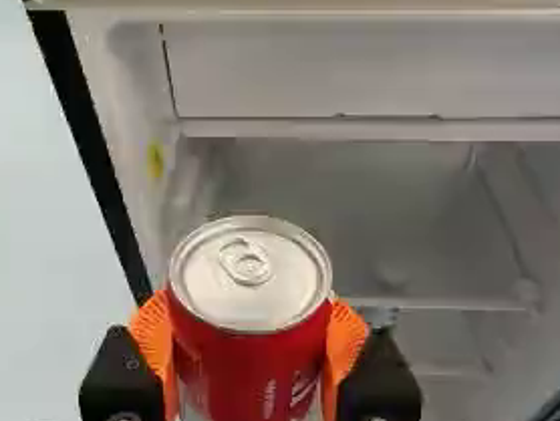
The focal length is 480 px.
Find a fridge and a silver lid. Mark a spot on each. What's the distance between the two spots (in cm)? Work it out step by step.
Fridge: at (550, 69), depth ≈ 34.1 cm
Silver lid: at (250, 274), depth ≈ 14.8 cm
Difference across the image ≈ 24.8 cm
Depth difference = 34.1 - 14.8 = 19.3 cm
Total distance = √(difference across the image² + depth difference²) = √(24.8² + 19.3²) = 31.4 cm
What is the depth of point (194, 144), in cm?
49.4
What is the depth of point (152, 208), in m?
0.363
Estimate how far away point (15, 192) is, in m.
1.298
